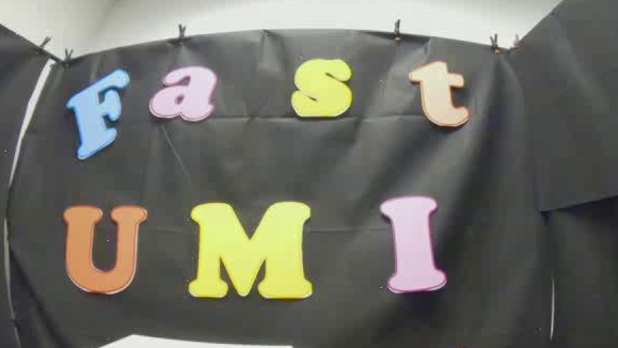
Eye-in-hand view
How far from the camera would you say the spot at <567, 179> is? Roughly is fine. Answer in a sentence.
It's roughly 31 in from the lens.
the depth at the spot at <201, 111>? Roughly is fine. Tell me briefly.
Estimated at 44 in.
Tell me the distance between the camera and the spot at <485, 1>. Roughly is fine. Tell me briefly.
57 in, roughly.
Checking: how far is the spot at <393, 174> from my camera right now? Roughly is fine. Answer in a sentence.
I'd estimate 41 in.
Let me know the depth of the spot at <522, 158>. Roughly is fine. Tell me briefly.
39 in or so.
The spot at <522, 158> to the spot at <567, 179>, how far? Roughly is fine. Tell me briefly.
Somewhere around 9 in.
